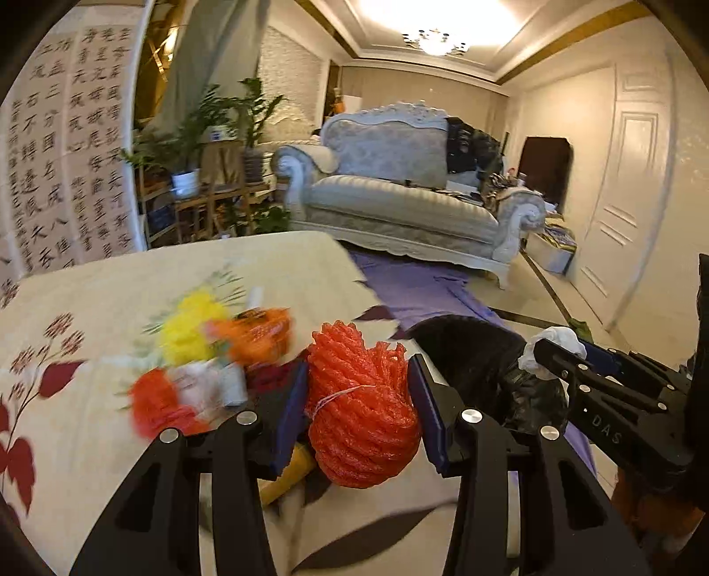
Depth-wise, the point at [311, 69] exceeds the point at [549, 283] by 1.45 metres.
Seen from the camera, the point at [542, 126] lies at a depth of 2.76 metres.
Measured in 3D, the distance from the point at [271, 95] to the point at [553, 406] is 3.97 metres.
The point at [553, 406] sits 0.28 metres from the camera.
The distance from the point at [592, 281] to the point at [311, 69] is 4.89 metres.
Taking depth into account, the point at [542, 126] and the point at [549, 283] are 2.70 metres apart.
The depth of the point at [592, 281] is 1.74 metres.
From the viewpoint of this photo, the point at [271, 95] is 2.82 metres away.
